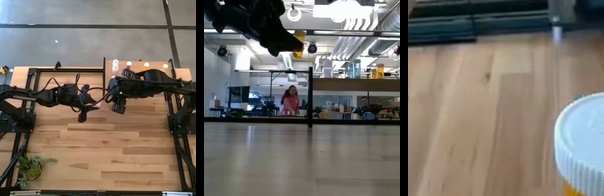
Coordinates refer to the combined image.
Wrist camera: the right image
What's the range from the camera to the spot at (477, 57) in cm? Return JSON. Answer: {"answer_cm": 53}
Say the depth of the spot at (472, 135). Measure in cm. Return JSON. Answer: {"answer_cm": 42}
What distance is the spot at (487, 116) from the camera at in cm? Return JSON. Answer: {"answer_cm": 44}
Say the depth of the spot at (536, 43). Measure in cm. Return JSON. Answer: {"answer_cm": 55}
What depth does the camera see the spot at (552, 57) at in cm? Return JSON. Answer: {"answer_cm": 51}
